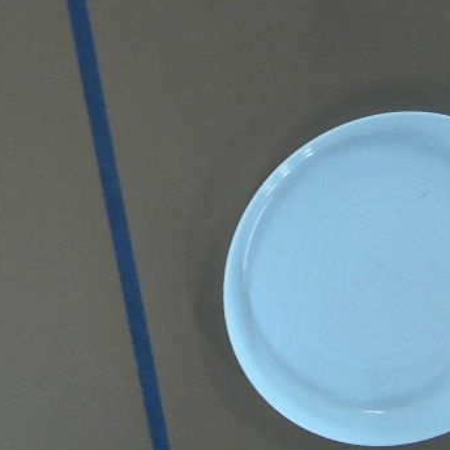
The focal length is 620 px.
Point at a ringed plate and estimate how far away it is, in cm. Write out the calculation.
Position in the image: (394, 278)
Edges: (394, 112), (394, 445)
Apparent size = 445 - 112 = 333 px
Real size ~ 18.4 cm
Distance from the camera = focal length * real size / apparent size = 620 * 18.4 / 333 = 34.3 cm
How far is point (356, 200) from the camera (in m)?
0.330
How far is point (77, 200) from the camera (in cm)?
32.9
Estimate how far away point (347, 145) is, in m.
0.324
